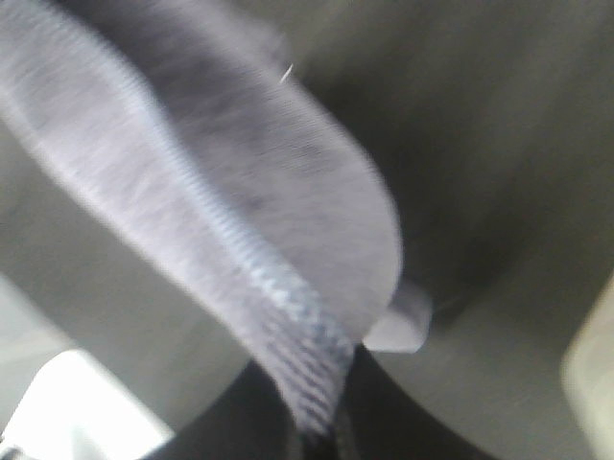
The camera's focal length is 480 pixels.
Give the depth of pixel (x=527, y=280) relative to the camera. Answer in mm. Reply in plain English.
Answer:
Roughly 359 millimetres.
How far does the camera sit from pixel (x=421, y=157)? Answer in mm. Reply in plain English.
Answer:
Pixel (x=421, y=157) sits about 389 millimetres away.
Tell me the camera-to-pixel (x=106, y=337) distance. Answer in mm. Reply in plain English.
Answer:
The depth is 463 millimetres.
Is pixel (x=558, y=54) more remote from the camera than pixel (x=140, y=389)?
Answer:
no
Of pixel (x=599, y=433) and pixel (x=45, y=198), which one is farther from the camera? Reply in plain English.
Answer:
The farther one is pixel (x=45, y=198).
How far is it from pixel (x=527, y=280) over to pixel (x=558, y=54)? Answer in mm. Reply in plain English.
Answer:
Just about 173 millimetres.
